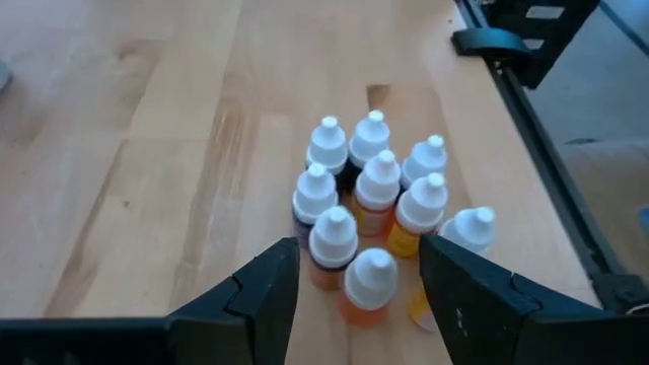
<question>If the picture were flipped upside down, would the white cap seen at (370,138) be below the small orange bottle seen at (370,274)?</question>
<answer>Yes.</answer>
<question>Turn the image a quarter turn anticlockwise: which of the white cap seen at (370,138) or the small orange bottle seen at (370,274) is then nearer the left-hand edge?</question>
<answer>The white cap.</answer>
